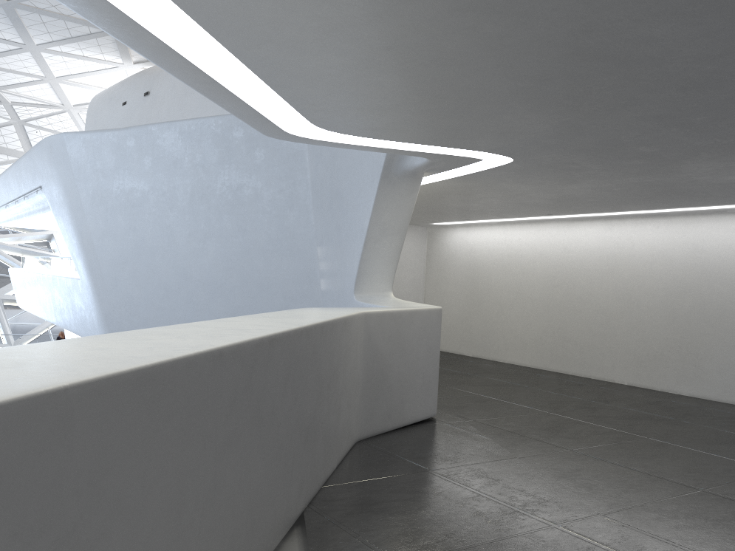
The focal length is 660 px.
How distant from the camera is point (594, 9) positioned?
4.07 metres

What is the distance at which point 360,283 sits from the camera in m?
12.0

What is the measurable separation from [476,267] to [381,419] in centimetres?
1080

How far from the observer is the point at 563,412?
11.2 meters

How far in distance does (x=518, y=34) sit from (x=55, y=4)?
108ft

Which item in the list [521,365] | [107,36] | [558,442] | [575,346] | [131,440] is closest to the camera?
[131,440]

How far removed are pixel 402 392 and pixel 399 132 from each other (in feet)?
12.3

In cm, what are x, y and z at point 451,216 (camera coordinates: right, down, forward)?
(224, -157, 1747)

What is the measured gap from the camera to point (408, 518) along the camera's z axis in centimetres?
582

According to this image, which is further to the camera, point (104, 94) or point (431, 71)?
point (104, 94)

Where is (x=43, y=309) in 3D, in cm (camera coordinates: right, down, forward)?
(-1260, 134, 2546)

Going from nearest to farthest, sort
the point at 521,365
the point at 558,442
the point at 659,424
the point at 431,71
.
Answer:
the point at 431,71 < the point at 558,442 < the point at 659,424 < the point at 521,365

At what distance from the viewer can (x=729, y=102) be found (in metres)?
6.04

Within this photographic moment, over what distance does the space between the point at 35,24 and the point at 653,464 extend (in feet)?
116

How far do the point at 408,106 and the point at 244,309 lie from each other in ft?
31.4

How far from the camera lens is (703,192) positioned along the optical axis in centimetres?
1106

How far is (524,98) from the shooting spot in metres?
6.10

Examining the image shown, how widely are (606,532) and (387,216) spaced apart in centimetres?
654

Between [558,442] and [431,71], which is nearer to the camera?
[431,71]

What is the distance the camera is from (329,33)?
4507mm

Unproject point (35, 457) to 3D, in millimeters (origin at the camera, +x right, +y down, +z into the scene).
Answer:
(-1103, 604, 2170)

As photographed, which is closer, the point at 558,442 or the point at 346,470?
the point at 346,470

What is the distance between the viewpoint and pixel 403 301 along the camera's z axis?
11326mm
